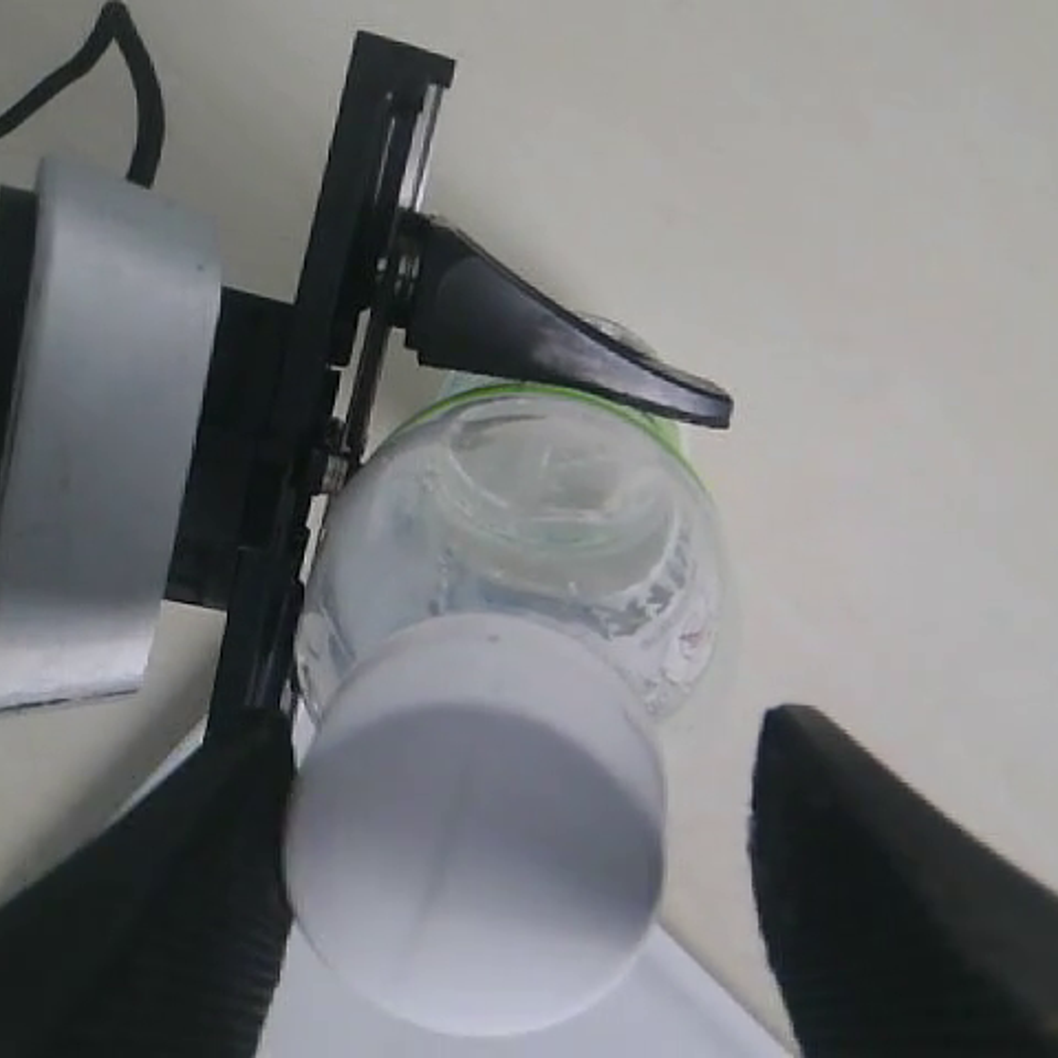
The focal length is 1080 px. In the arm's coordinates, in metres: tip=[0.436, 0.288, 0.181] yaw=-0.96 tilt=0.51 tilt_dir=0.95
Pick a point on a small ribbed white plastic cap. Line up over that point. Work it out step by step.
Small ribbed white plastic cap: at (479, 847)
Spot straight below the gripper: (531, 787)
Offset right in the picture ≈ -0.001 m
Offset up in the picture ≈ -0.001 m
Picture right, in the arm's axes = (cos(yaw), sin(yaw)) = (cos(-0.96), sin(-0.96)) = (0.574, -0.819)
Picture up, in the arm's axes = (-sin(yaw), cos(yaw)) = (0.819, 0.574)
Move = offset right × picture right + offset up × picture up = -0.001 × (0.574, -0.819) + (-0.001) × (0.819, 0.574) = (-0.001, 0.000) m
Target = tip + move = (0.436, 0.288) + (-0.001, 0.000) = (0.435, 0.288) m
Length of the move = √((-0.001)² + 0.000²) = 0.001 m
Lined up already (within 0.02 m)? 0.001 < 0.02, so yes
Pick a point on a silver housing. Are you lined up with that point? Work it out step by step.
Silver housing: at (69, 441)
Spot straight below the gripper: (531, 787)
Offset right in the picture ≈ -0.054 m
Offset up in the picture ≈ 0.038 m
Picture right, in the arm's axes = (cos(yaw), sin(yaw)) = (cos(-0.96), sin(-0.96)) = (0.574, -0.819)
Picture up, in the arm's axes = (-sin(yaw), cos(yaw)) = (0.819, 0.574)
Move = offset right × picture right + offset up × picture up = -0.054 × (0.574, -0.819) + 0.038 × (0.819, 0.574) = (0.000, 0.066) m
Target = tip + move = (0.436, 0.288) + (0.000, 0.066) = (0.436, 0.354) m
Length of the move = √(0.000² + 0.066²) = 0.066 m
Lined up (within 0.02 m)? 0.066 ≥ 0.02, so no
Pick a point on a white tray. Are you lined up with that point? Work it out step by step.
White tray: at (708, 1026)
Spot straight below the gripper: (531, 787)
Offset right in the picture ≈ 0.020 m
Offset up in the picture ≈ -0.091 m
Picture right, in the arm's axes = (cos(yaw), sin(yaw)) = (cos(-0.96), sin(-0.96)) = (0.574, -0.819)
Picture up, in the arm's axes = (-sin(yaw), cos(yaw)) = (0.819, 0.574)
Move = offset right × picture right + offset up × picture up = 0.020 × (0.574, -0.819) + (-0.091) × (0.819, 0.574) = (-0.063, -0.069) m
Target = tip + move = (0.436, 0.288) + (-0.063, -0.069) = (0.373, 0.219) m
Length of the move = √((-0.063)² + (-0.069)²) = 0.093 m
Lined up (within 0.02 m)? 0.093 ≥ 0.02, so no
